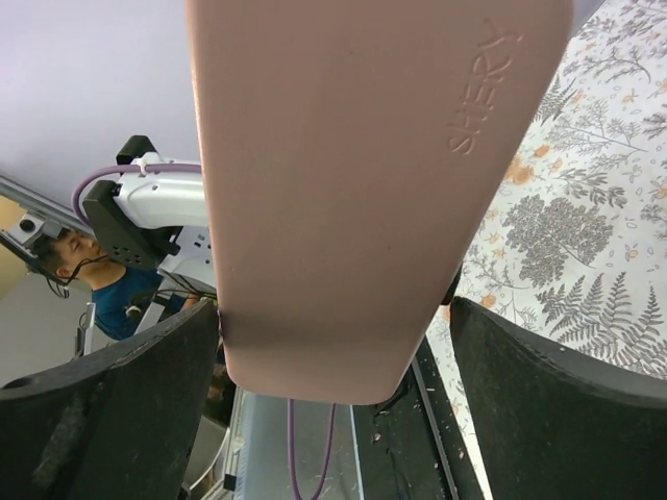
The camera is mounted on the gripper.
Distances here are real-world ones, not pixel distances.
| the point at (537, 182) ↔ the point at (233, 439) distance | 83.2 cm |
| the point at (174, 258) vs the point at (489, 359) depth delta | 34.6 cm |
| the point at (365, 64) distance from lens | 8.0 cm |
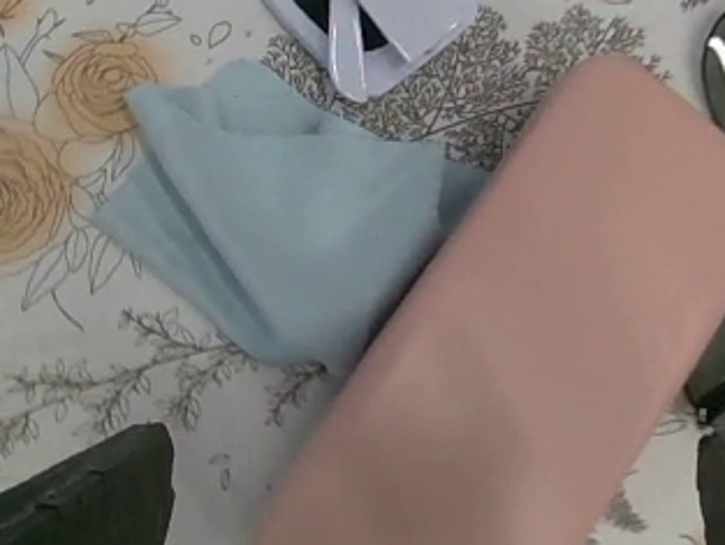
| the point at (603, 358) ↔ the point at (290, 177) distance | 9.2 cm |
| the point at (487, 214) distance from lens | 21.9 cm |
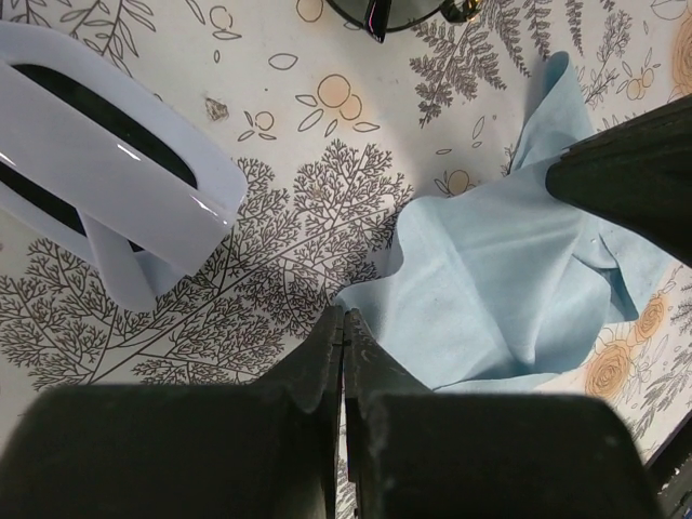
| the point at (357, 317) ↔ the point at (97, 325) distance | 7.6 cm |
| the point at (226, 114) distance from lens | 12.0 cm |
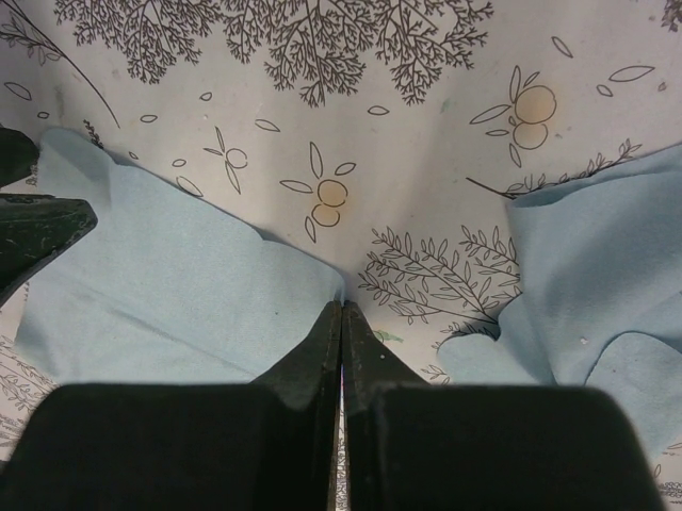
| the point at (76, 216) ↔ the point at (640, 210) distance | 16.1 cm |
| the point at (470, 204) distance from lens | 12.4 cm |
